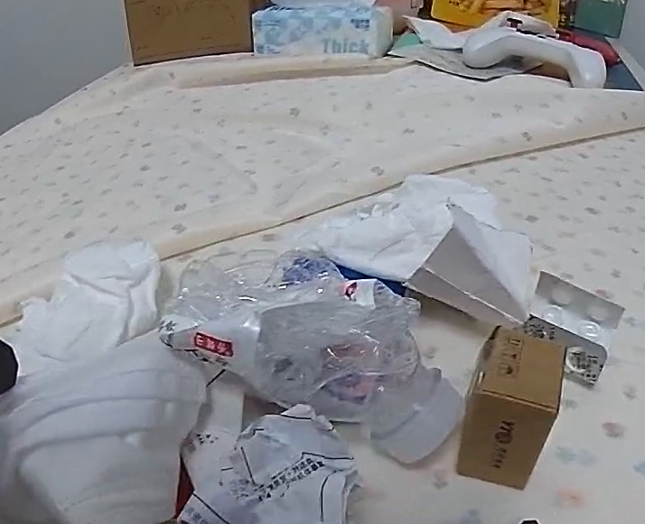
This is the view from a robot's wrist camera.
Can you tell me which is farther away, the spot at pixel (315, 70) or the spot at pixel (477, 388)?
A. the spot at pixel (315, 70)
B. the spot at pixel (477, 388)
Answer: A.
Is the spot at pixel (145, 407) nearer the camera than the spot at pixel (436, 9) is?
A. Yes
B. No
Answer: A.
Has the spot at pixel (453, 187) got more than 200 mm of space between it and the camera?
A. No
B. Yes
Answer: B.
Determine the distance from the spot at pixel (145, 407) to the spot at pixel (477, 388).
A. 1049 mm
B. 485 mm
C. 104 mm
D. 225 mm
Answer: C.
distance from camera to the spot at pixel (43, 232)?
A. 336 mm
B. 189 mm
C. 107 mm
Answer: A.
